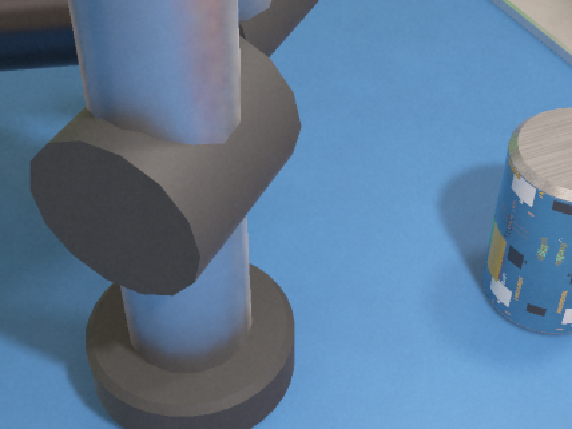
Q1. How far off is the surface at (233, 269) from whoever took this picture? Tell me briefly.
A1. The camera is 47.0cm from the surface at (233, 269).

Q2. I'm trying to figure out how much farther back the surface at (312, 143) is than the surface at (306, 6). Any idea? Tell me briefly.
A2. Close to 10.9cm.

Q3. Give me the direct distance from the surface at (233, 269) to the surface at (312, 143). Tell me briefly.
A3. Best guess: 22.7cm.

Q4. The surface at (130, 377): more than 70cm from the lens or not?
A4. no

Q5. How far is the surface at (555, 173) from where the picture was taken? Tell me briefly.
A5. About 49.7cm.

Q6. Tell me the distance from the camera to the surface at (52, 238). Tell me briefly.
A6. 61.9cm from the camera.

